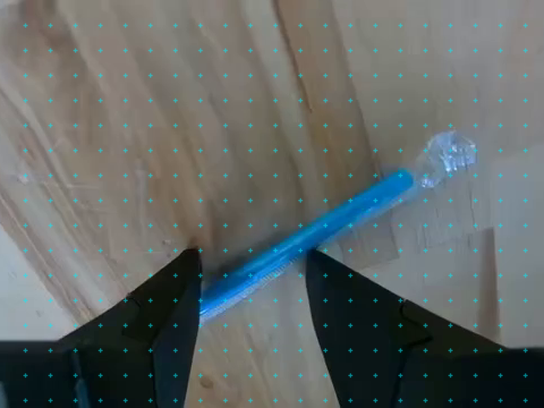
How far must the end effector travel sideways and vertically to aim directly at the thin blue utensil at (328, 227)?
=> right by 1.8 centimetres, up by 1.5 centimetres
